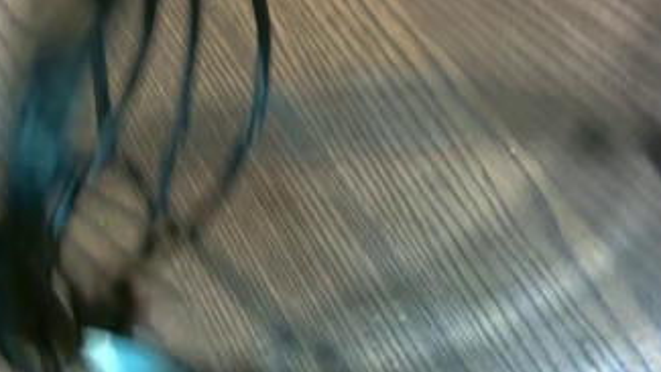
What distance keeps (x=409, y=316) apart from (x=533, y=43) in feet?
0.454

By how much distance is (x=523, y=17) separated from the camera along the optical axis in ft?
1.068

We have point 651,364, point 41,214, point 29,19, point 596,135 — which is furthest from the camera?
point 29,19

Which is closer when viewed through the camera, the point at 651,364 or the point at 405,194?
the point at 651,364

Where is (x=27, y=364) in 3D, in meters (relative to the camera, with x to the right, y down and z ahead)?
(-0.147, 0.087, 0.301)

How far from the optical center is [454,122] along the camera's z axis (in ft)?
1.028

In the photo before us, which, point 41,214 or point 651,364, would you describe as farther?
point 41,214

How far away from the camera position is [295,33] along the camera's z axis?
33.9cm

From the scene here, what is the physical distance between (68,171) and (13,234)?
4.4cm

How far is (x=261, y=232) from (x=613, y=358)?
0.501ft

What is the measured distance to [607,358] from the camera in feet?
0.903

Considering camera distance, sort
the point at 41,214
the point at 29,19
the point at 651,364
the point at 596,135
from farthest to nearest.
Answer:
the point at 29,19 > the point at 41,214 > the point at 596,135 > the point at 651,364

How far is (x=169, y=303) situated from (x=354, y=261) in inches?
3.48

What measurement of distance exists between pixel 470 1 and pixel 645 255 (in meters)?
0.139

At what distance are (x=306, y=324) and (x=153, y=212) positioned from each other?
9.4cm

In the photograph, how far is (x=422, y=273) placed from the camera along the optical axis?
0.294 m

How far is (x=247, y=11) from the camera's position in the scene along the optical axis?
0.347 m

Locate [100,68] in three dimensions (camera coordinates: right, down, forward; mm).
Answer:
(-126, -65, 348)

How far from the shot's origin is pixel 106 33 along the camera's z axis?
35.4 centimetres

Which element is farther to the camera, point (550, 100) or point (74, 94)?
point (74, 94)

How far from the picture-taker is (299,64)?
333 millimetres

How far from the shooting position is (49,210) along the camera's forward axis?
32.5 cm

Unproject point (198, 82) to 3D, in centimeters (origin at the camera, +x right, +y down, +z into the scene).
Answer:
(-6.9, -5.4, 33.7)
